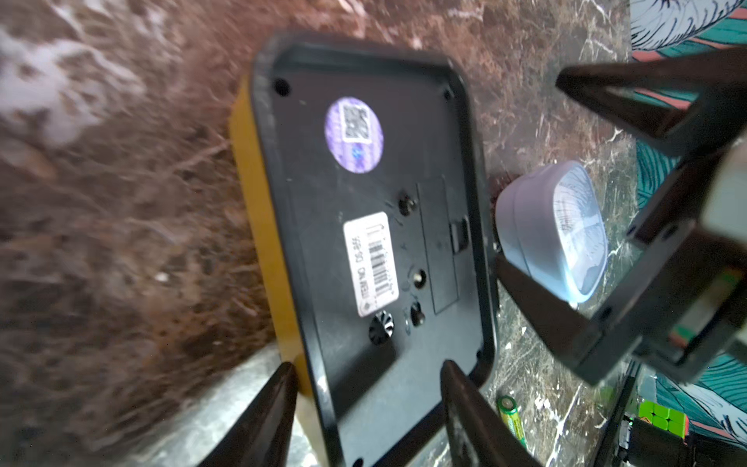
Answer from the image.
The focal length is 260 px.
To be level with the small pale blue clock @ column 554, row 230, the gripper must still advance 9cm.
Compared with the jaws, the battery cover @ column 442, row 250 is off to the right.
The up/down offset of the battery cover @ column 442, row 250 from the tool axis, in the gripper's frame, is 3cm up.
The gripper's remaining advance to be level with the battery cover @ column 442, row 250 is 4cm.
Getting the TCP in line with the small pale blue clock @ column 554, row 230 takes 12cm right and 1cm up.
